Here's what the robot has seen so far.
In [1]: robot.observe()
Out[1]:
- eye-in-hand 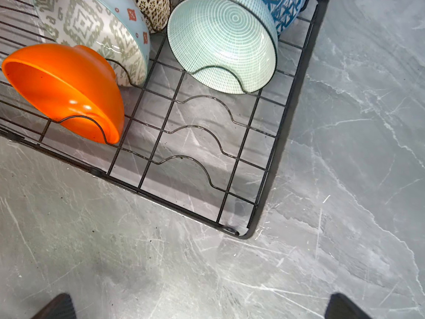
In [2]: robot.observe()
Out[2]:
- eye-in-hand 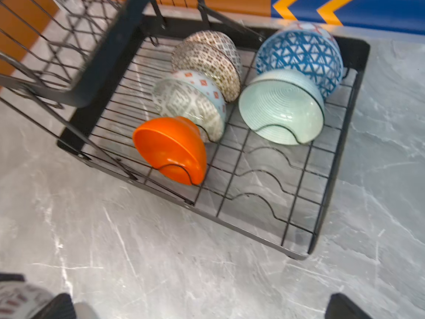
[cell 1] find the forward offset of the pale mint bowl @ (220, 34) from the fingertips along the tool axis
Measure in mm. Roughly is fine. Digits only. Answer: 230
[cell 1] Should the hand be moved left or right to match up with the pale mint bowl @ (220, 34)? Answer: right
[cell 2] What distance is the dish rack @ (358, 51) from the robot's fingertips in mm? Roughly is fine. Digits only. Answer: 381
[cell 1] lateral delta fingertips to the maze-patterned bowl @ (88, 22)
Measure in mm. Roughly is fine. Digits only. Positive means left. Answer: 129
